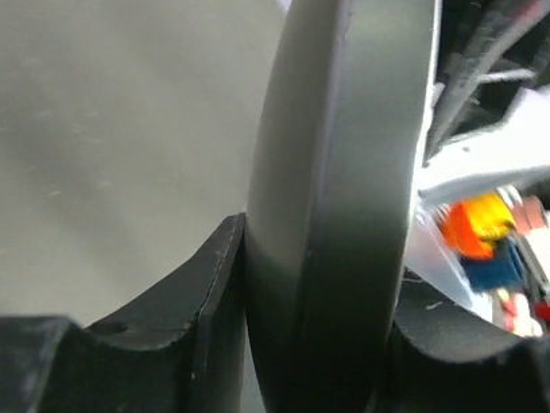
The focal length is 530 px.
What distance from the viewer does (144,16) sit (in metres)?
0.47

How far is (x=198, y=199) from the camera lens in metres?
0.47

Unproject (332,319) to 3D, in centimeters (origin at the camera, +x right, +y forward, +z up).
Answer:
(0.9, 8.5, -1.8)

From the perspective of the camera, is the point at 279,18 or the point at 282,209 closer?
the point at 282,209

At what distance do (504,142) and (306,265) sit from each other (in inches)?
17.27

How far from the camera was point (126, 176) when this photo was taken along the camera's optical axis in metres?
0.41

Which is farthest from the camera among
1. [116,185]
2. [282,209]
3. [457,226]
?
[457,226]

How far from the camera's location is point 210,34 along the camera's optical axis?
55.1cm

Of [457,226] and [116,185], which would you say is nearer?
[116,185]

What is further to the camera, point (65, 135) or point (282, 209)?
point (65, 135)

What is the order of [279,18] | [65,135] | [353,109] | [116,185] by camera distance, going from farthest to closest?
[279,18] → [116,185] → [65,135] → [353,109]

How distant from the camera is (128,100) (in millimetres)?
432

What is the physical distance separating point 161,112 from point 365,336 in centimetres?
40.4

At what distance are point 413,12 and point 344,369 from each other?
0.191ft

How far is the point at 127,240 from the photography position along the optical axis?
1.293 feet

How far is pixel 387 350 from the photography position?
85 mm

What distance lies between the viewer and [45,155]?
1.172 feet

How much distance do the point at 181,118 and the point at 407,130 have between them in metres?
0.42

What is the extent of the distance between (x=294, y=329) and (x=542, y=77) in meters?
0.29

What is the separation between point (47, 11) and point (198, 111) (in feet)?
0.52

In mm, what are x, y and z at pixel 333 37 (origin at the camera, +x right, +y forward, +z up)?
(9, 79, 26)

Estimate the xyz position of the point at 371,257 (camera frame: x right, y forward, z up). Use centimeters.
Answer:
(1.5, 8.1, -0.8)

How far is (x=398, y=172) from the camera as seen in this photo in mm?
77
